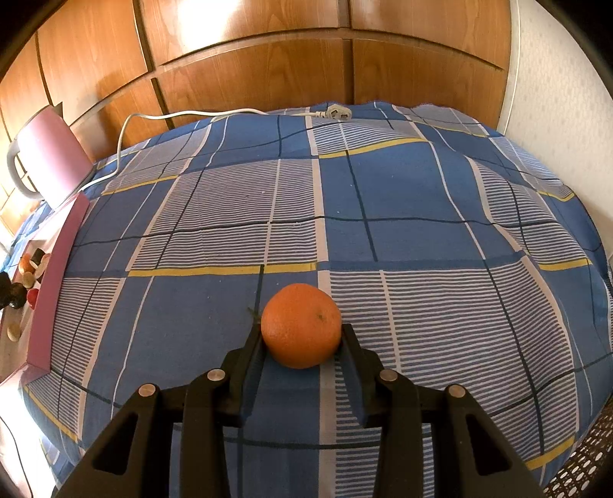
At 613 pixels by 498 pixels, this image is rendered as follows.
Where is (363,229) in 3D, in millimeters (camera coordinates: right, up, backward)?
(47, 29, -174)

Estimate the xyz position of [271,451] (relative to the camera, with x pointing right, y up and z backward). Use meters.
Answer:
(-0.014, -0.088, -0.086)

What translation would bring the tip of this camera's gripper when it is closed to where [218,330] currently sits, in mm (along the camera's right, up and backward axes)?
(-51, -1, -5)

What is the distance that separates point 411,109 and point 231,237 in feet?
1.429

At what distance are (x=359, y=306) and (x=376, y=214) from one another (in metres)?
0.086

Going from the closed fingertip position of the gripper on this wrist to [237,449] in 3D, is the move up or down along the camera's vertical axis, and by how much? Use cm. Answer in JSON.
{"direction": "down", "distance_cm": 5.3}

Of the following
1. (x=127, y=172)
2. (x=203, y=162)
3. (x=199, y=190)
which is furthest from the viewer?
(x=127, y=172)

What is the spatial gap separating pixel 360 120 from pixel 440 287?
301 millimetres

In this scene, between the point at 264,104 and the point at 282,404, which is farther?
the point at 264,104

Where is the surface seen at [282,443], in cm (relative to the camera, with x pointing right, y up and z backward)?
(-0.9, -8.4, -8.9)

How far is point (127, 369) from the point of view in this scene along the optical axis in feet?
0.378

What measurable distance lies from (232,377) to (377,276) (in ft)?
0.355

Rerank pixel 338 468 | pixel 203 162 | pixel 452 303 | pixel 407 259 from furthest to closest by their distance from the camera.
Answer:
1. pixel 203 162
2. pixel 407 259
3. pixel 452 303
4. pixel 338 468

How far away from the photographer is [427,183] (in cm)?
20.1

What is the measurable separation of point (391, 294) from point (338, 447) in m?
0.094

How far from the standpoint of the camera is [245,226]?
188 millimetres

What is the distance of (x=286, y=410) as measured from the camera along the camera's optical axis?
0.101 m

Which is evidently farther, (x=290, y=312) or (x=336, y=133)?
(x=336, y=133)

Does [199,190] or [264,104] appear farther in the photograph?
[264,104]

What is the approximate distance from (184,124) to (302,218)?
0.428 metres

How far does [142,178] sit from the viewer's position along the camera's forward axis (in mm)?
276

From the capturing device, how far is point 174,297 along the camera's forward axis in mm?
151

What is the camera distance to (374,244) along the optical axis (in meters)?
0.164

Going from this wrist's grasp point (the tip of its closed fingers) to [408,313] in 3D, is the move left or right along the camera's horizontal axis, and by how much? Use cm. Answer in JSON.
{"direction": "right", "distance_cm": 6.3}

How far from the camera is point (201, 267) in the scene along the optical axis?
16.5 cm

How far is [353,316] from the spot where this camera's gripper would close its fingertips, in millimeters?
31

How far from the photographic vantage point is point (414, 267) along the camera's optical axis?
14.9cm
